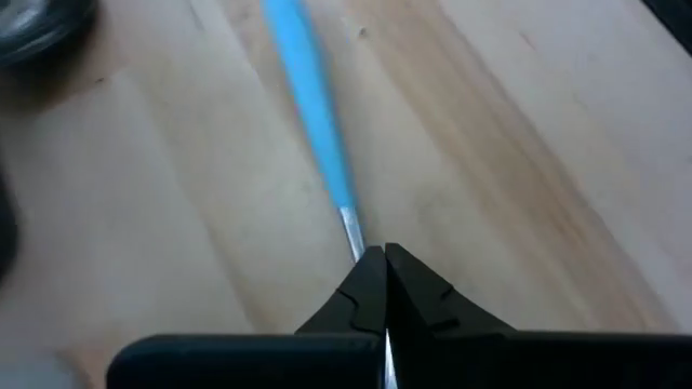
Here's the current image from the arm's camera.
Operator: how far away is the point at (633,313) from the camera in this shot
In centimeters, please. Format: JSON
Robot: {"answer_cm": 11.3}
Operator: What's the spatial distance between the point at (230,229) and the point at (602,142) in centimeters? Format: JSON
Robot: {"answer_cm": 13.8}
Operator: What's the distance from my viewpoint to the point at (147,191) in centimeters? Format: JSON
Robot: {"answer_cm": 13.2}
Operator: What's the camera depth reading for the point at (497,263) in centimeters? Format: JSON
Robot: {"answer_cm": 11.9}
Operator: Can you estimate how far the point at (633,313) is from the point at (497,263) in centimeters? Format: JSON
Robot: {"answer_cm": 4.5}
